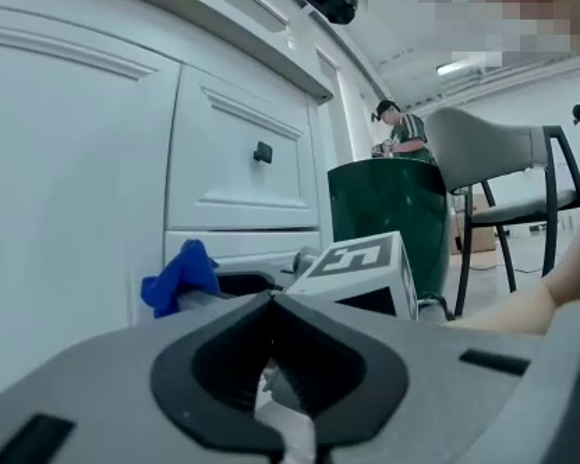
From where this photo was taken, how far away is the spot at pixel (391, 94)? Measure in cm. Answer in JSON. -> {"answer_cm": 299.8}
Pick the farther one: the spot at pixel (398, 31) or the dark green bin at (388, 215). Answer in JSON. -> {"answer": "spot at pixel (398, 31)"}
Where along the depth axis is the spot at pixel (345, 59), counting from the camera? Measure in cm. Answer in JSON. -> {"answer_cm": 221.4}
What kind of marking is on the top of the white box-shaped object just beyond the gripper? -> A black-and-white square marker pattern
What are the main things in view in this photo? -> White cabinets and drawers, a grey chair, a dark green rounded object, a person in a cap, a white cube with black markings, something blue, and the gripper.
Does the spot at pixel (215, 166) or the spot at pixel (324, 167) sit farther from the camera? Answer in JSON. -> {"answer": "spot at pixel (324, 167)"}
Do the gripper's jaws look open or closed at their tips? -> Closed at the tips
